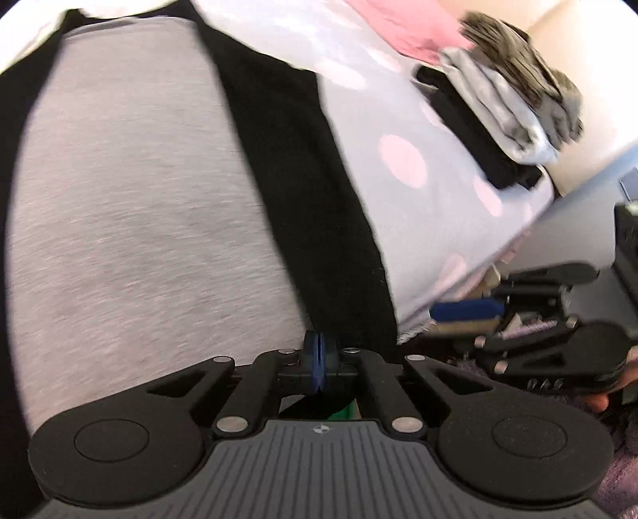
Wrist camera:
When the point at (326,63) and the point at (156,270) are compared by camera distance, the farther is the point at (326,63).
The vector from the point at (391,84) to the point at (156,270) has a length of 421 millimeters.
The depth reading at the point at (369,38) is 472 millimeters.
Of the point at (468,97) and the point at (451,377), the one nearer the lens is the point at (451,377).
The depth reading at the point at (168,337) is 148 millimeters.
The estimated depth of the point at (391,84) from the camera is 393 millimeters.
